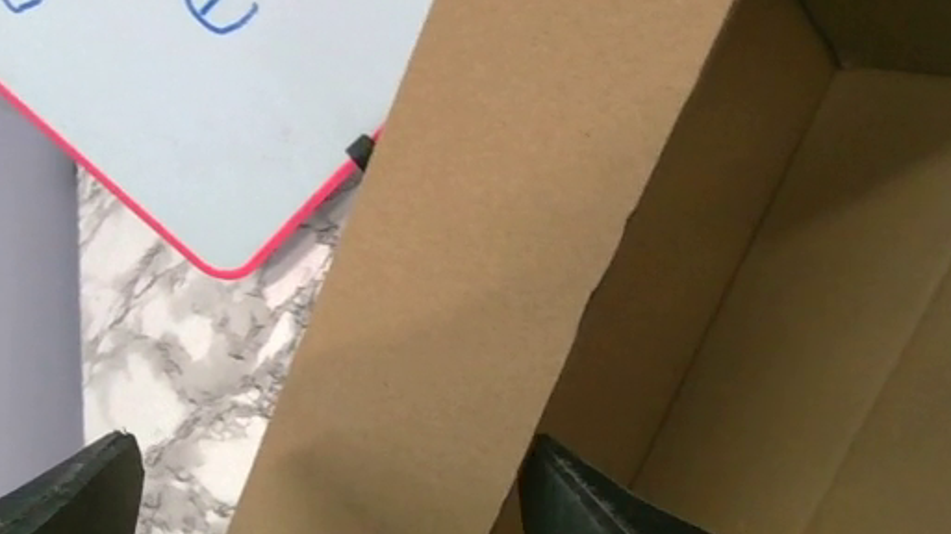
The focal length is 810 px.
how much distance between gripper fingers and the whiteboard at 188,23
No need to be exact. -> Close to 303 mm.
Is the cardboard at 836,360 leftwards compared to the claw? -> No
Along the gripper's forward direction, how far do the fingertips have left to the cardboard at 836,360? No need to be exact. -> 80 mm from the fingertips.
